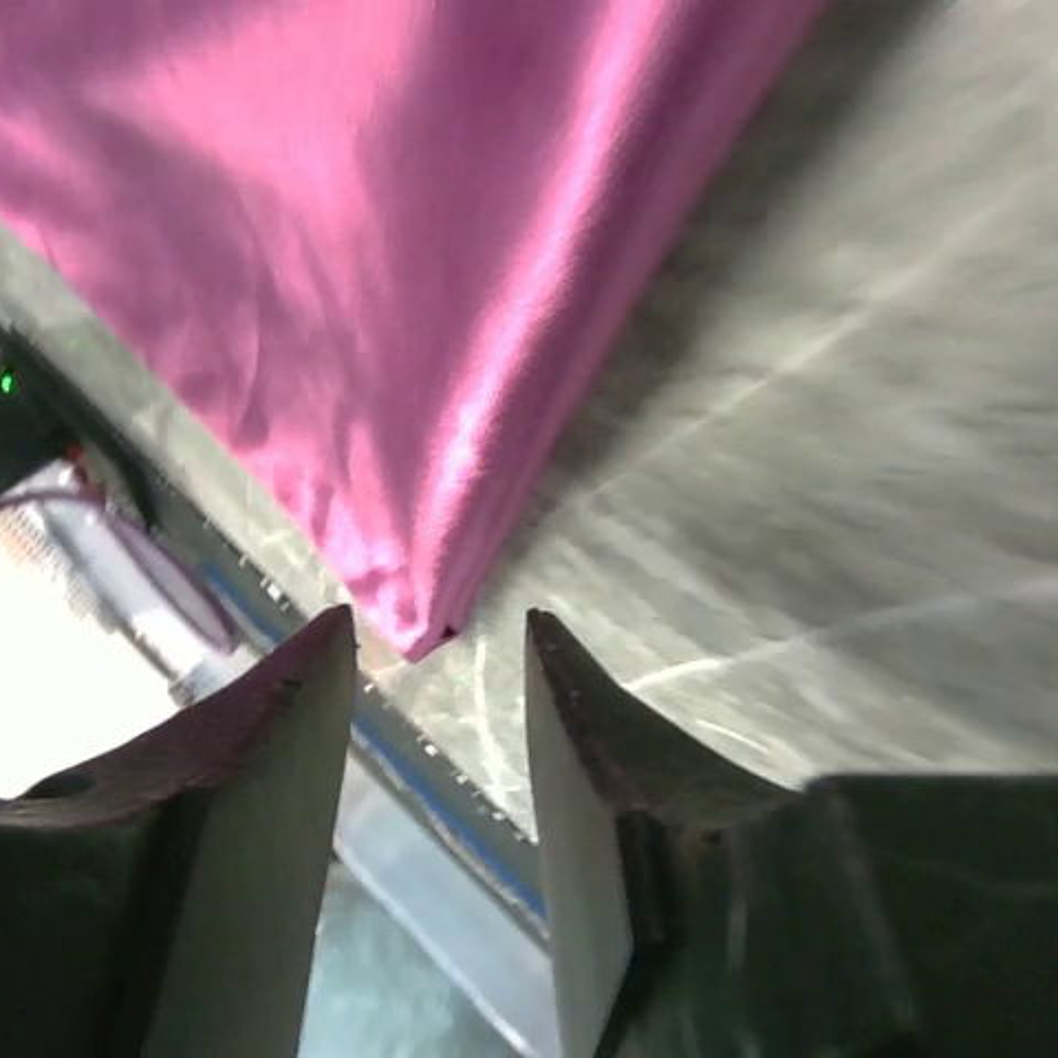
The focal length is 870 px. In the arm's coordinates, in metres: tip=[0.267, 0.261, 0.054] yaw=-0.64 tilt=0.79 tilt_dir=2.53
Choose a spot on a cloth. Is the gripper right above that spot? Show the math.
Cloth: at (373, 225)
Spot straight below the gripper: (585, 507)
Offset right in the image ≈ -0.042 m
Offset up in the image ≈ 0.048 m
Image right, in the arm's axes = (cos(yaw), sin(yaw)) = (cos(-0.64), sin(-0.64)) = (0.802, -0.597)
Image up, in the arm's axes = (-sin(yaw), cos(yaw)) = (0.597, 0.802)
Move = offset right * image right + offset up * image up = -0.042 * (0.802, -0.597) + 0.048 * (0.597, 0.802) = (-0.005, 0.064) m
Target = tip + move = (0.267, 0.261) + (-0.005, 0.064) = (0.262, 0.325) m
Distance to move = sqrt((-0.005)^2 + 0.064^2) = 0.064 m
Lined up (within 0.02 m)? 0.064 >= 0.02, so no
